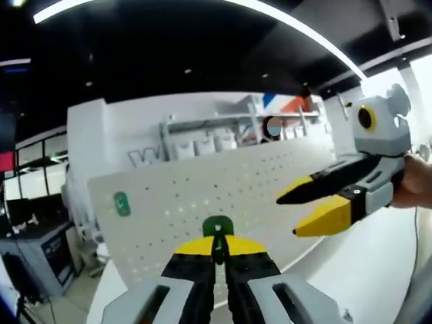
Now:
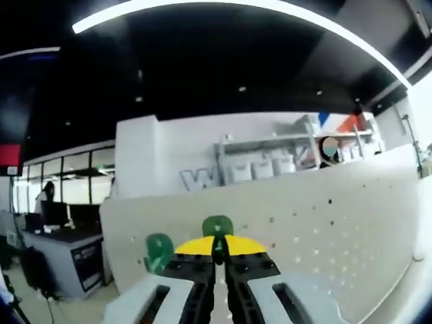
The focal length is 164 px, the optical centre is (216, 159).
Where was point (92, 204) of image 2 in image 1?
[50, 195]
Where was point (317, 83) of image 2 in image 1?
[264, 67]
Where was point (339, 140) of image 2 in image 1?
[283, 120]
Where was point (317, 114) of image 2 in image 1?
[262, 95]
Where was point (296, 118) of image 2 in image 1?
[240, 98]
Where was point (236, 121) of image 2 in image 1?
[180, 101]
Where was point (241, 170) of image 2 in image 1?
[185, 148]
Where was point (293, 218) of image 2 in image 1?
[186, 181]
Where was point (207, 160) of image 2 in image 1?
[153, 140]
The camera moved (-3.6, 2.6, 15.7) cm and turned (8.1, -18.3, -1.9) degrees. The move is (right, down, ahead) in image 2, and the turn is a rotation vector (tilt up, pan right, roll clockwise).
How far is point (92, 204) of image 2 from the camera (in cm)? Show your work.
Same point in image 1: (50, 195)
Lens distortion: too large to triangulate
Depth by eye ~ 267.1 cm
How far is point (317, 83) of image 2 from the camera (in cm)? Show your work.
Same point in image 1: (264, 67)
Lens distortion: too large to triangulate
Depth by eye ~ 226.2 cm
